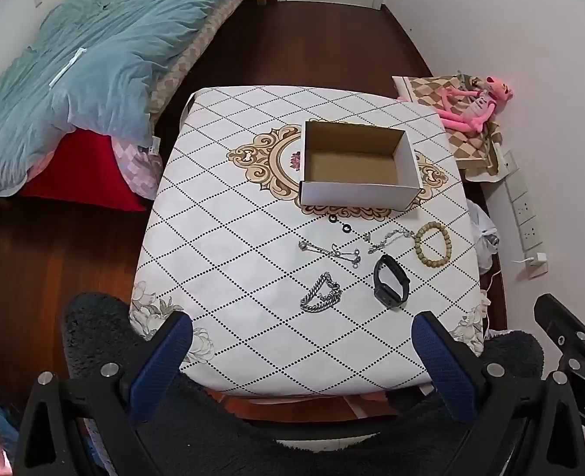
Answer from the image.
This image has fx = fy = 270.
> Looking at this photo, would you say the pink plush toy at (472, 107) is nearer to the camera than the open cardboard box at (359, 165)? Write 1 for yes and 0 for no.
0
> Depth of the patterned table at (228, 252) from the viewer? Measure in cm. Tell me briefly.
The estimated depth of the patterned table at (228, 252) from the camera is 38.9cm.
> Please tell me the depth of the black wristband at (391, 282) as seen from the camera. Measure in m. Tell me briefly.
The camera sees the black wristband at (391, 282) at a depth of 0.374m.
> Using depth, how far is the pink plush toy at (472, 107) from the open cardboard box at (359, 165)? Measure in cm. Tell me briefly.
The pink plush toy at (472, 107) and the open cardboard box at (359, 165) are 70.1cm apart.
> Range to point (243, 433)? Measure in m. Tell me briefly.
The distance from the camera to point (243, 433) is 0.274m.
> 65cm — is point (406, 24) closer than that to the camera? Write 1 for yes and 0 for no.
0
